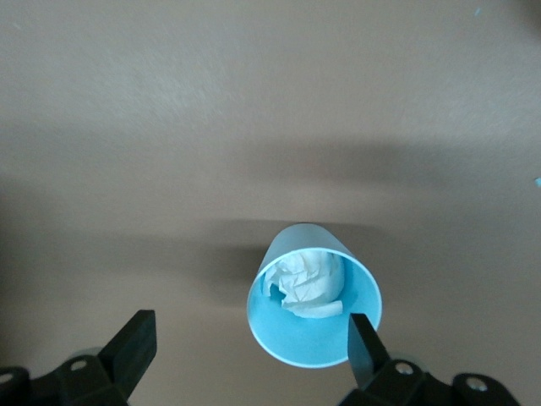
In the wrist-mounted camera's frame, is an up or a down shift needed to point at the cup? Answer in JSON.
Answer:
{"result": "down"}
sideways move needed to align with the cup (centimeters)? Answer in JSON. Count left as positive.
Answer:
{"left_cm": -3.1}
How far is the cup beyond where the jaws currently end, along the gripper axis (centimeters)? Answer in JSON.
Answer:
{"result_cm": 4.4}
